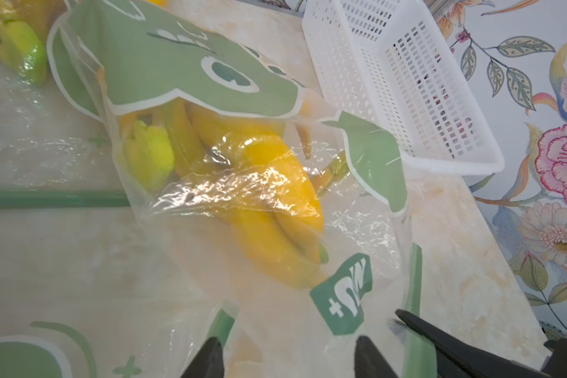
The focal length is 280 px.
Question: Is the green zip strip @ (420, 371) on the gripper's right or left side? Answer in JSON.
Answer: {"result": "right"}

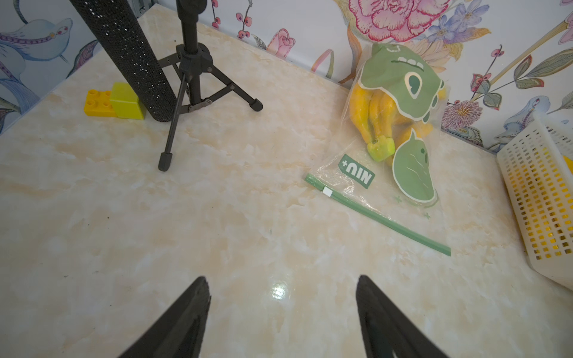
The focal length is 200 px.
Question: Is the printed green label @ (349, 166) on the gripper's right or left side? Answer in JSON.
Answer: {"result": "right"}

